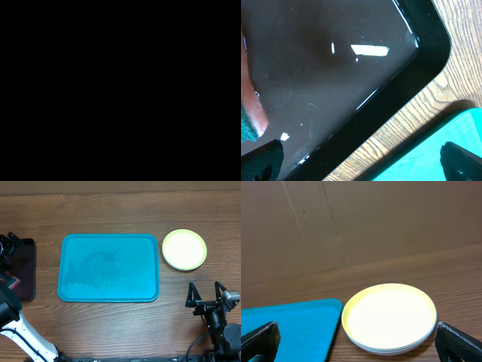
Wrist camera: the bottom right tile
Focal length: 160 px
TCP lateral offset to the plates at pixel (388, 316) (centimetres): right: 6.6
TCP to the plates at pixel (388, 316) along tool axis (centimetres): 19.7
